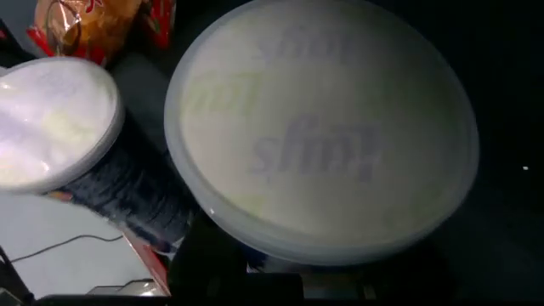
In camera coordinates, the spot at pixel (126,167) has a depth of 12.4 cm.
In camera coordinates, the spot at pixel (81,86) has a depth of 12.5 cm.
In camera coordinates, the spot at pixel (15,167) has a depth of 10.7 cm.
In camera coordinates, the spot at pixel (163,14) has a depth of 40.0 cm.
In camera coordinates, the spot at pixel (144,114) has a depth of 37.1 cm.
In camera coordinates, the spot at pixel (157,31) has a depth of 41.3 cm.
